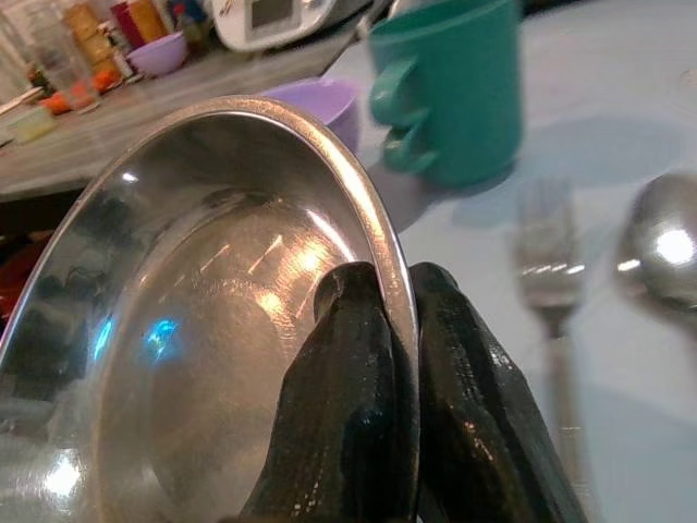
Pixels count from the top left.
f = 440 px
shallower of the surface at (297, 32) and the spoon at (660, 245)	the spoon at (660, 245)
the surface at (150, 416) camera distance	0.155 m
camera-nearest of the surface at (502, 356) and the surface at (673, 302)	the surface at (502, 356)
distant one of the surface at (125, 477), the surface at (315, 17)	the surface at (315, 17)
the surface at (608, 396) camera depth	0.142 m
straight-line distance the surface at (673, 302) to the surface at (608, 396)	0.045 m
